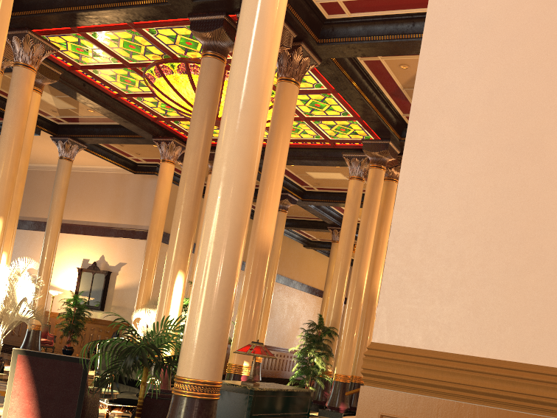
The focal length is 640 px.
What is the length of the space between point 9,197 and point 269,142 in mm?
4768

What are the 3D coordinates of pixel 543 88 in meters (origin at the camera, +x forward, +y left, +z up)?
(2.78, -1.12, 0.52)

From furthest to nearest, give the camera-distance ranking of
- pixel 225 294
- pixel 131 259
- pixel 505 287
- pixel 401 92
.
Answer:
pixel 131 259 → pixel 401 92 → pixel 225 294 → pixel 505 287

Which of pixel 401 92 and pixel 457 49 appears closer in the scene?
pixel 457 49

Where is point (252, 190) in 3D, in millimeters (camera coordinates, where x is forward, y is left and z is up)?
(5303, 209, 135)

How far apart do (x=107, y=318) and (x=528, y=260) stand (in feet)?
65.6

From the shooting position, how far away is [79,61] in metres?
14.0

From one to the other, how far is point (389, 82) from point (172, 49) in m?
3.90

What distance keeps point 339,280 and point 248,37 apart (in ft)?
31.5

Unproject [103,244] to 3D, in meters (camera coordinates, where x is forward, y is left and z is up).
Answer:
(22.08, 5.66, -1.23)

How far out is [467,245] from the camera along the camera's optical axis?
2744mm

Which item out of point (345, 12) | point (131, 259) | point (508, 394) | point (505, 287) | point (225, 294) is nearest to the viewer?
point (508, 394)

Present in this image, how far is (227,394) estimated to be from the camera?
5.89m

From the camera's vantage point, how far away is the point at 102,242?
22.1 m

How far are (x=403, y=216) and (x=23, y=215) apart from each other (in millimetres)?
23286

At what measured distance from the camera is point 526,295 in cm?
256

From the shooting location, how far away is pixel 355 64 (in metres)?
11.4

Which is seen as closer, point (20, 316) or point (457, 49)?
point (457, 49)

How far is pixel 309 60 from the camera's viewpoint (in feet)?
35.2

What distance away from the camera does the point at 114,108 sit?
15.7 metres

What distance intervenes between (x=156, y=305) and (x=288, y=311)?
12600 mm

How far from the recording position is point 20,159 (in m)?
13.2

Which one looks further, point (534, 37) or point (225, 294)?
point (225, 294)
